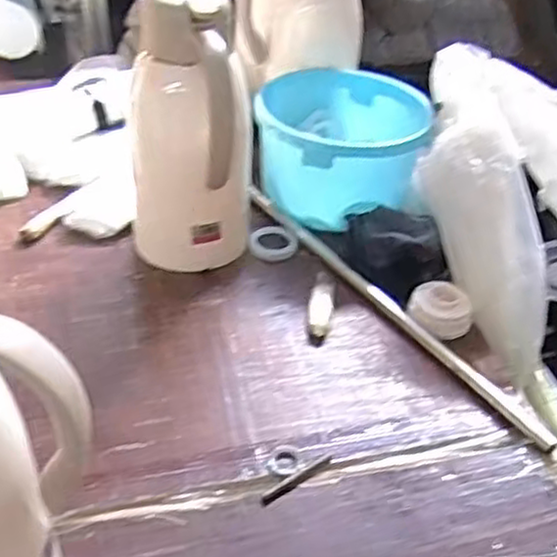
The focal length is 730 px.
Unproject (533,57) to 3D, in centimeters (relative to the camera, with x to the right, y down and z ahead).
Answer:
(89.4, -77.3, 253.5)

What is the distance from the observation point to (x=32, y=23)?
1229 mm

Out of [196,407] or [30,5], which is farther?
[30,5]

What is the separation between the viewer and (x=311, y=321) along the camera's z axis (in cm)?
75.5

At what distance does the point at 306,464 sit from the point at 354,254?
28.8cm

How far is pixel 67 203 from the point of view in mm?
878

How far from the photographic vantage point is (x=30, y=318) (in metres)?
0.738

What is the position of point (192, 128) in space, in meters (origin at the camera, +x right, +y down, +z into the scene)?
(-0.088, -0.153, 0.755)

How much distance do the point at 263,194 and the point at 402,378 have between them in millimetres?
329

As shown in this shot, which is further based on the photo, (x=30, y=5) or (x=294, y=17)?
(x=30, y=5)

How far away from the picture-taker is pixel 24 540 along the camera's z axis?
45.8cm

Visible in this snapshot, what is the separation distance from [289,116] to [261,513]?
0.583 metres

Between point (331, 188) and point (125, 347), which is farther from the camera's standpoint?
point (331, 188)

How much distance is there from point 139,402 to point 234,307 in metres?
0.159

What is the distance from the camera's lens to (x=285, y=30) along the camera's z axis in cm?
98.0

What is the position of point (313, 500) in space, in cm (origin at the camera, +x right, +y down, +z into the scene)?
(2.9, 18.2, 58.8)

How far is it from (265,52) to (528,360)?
0.548 meters

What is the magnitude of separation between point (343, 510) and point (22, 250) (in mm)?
475

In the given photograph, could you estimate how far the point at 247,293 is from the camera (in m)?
0.795

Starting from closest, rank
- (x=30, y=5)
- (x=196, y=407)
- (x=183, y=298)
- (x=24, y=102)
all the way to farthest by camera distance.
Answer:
(x=196, y=407) < (x=183, y=298) < (x=24, y=102) < (x=30, y=5)

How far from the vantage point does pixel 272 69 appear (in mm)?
1022

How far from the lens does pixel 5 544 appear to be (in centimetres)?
45.0

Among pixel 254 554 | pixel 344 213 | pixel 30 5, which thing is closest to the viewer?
pixel 254 554
